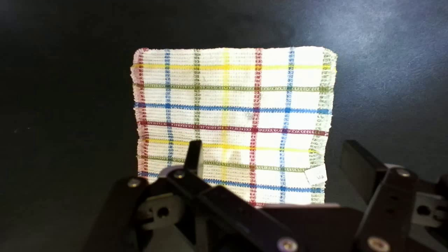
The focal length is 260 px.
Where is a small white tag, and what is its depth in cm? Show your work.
Location: (316, 175)
Opposite edges: (313, 167), (318, 184)
Size in pixels = √((318 − 313)² + (184 − 167)²) = 18 px
True size ≈ 2.5 cm
Distance from the camera = focal length × true size / size in pixels = 260 × 2.5 / 18 = 36.1 cm
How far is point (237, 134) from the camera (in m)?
0.374
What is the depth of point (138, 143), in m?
0.399
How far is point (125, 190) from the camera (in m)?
0.103
